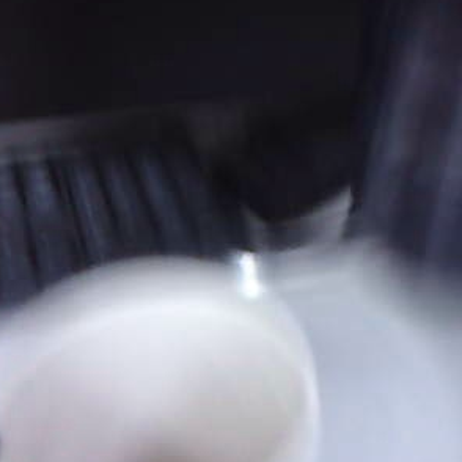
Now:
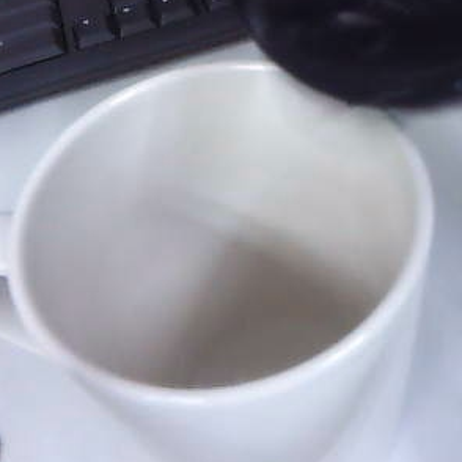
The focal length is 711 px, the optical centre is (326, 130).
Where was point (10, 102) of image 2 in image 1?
out of view
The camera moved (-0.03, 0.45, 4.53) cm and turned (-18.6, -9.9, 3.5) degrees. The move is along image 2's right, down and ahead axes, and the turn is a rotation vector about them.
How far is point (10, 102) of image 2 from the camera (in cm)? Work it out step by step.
In image 1: out of view, so can't triangulate
Depth ≈ 33.2 cm
